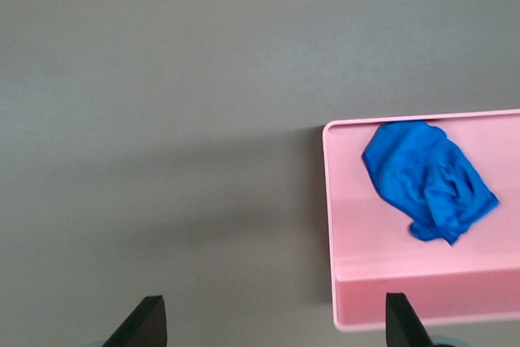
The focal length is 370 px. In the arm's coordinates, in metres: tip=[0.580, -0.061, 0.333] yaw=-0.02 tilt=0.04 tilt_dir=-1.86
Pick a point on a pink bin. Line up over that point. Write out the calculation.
Pink bin: at (453, 296)
Going straight down, the gripper lands at: (292, 172)
Gap right in the picture ≈ 0.205 m
Gap up in the picture ≈ -0.154 m
Picture right, in the arm's axes = (cos(yaw), sin(yaw)) = (cos(-0.02), sin(-0.02)) = (1.000, -0.020)
Picture up, in the arm's axes = (-sin(yaw), cos(yaw)) = (0.020, 1.000)
Move = gap right * picture right + gap up * picture up = 0.205 * (1.000, -0.020) + (-0.154) * (0.020, 1.000) = (0.202, -0.158) m
New position = tip + move = (0.580, -0.061) + (0.202, -0.158) = (0.782, -0.219) m
Length of the move = sqrt(0.202^2 + (-0.158)^2) = 0.256 m
Lined up to begin with (within 0.02 m)? 0.256 >= 0.02, so no
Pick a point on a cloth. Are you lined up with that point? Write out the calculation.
Cloth: at (427, 181)
Going straight down, the gripper lands at: (292, 172)
Gap right in the picture ≈ 0.169 m
Gap up in the picture ≈ -0.007 m
Picture right, in the arm's axes = (cos(yaw), sin(yaw)) = (cos(-0.02), sin(-0.02)) = (1.000, -0.020)
Picture up, in the arm's axes = (-sin(yaw), cos(yaw)) = (0.020, 1.000)
Move = gap right * picture right + gap up * picture up = 0.169 * (1.000, -0.020) + (-0.007) * (0.020, 1.000) = (0.169, -0.010) m
New position = tip + move = (0.580, -0.061) + (0.169, -0.010) = (0.749, -0.071) m
Length of the move = sqrt(0.169^2 + (-0.010)^2) = 0.169 m
Lined up (within 0.02 m)? 0.169 >= 0.02, so no
